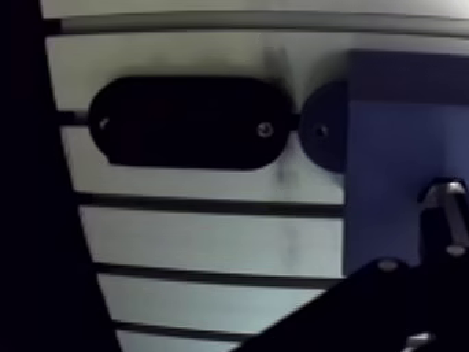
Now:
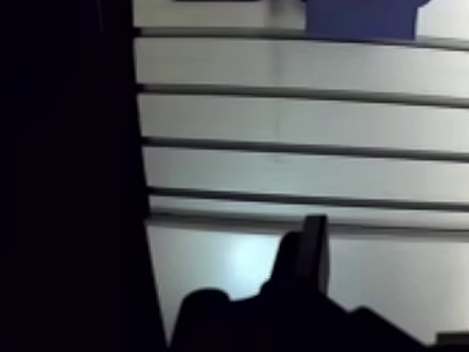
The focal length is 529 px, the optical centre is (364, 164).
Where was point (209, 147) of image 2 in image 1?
[203, 336]
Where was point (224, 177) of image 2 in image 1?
out of view
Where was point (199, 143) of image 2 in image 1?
[189, 329]
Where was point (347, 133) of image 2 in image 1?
hidden
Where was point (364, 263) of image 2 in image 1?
out of view
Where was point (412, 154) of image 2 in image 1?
out of view
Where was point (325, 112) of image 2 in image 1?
hidden
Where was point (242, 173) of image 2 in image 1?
out of view
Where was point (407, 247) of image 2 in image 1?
out of view
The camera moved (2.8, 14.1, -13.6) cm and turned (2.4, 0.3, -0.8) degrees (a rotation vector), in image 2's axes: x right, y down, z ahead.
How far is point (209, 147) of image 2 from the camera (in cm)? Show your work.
In image 1: (203, 336)
Lens distortion: too large to triangulate
Depth by eye: about 45.4 cm
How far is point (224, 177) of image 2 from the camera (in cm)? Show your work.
In image 1: out of view, so can't triangulate
Depth by eye: about 46.4 cm
